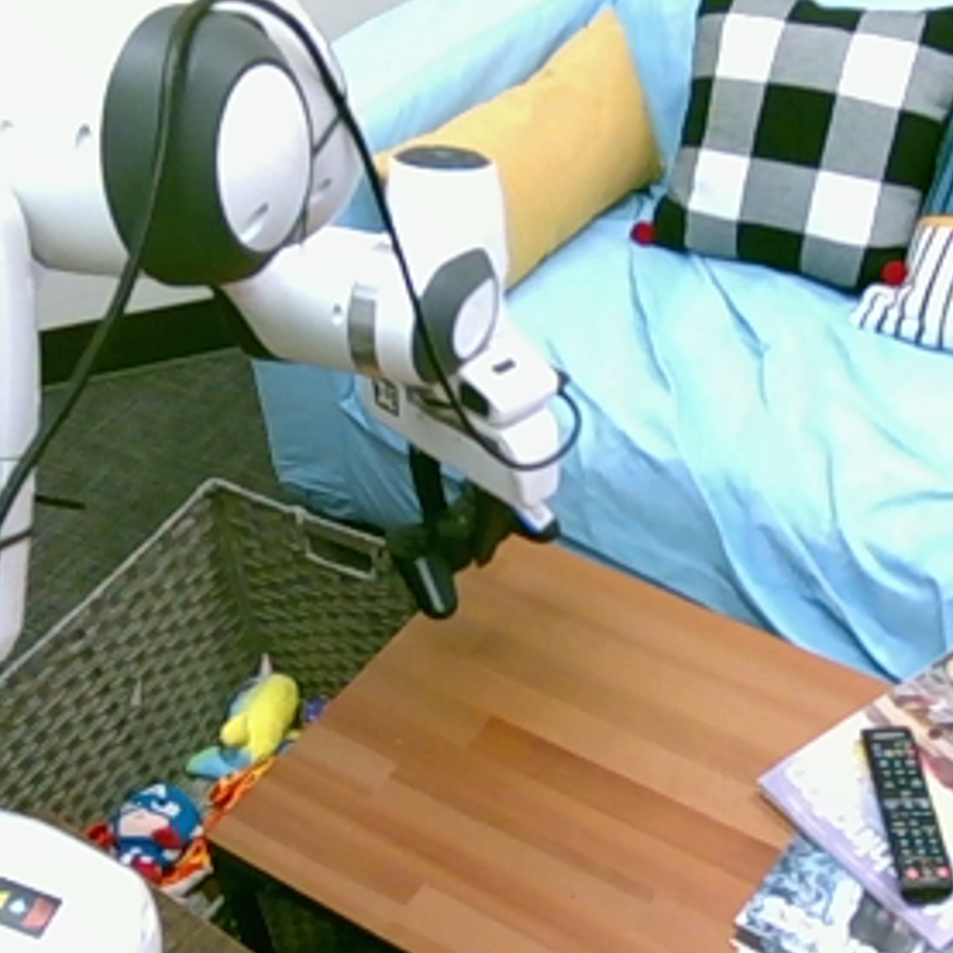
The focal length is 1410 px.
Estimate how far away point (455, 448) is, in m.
1.126
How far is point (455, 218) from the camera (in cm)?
96.9
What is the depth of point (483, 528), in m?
1.173
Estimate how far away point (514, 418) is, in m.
1.059
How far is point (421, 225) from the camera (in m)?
0.948
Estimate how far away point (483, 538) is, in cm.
118.4
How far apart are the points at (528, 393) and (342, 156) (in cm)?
35.1
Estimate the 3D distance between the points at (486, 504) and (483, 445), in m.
0.070
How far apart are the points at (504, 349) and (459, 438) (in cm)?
8.7
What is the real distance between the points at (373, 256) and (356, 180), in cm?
19.0
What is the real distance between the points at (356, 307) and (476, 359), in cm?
13.8
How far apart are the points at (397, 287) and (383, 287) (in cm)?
0.9
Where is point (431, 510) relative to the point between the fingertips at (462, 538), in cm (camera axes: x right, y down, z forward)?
-2.6, -2.3, -0.7
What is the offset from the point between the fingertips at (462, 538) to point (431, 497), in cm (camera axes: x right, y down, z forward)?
-2.5, -3.4, -1.7
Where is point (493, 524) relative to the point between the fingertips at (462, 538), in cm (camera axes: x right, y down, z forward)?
2.9, -0.8, -4.1
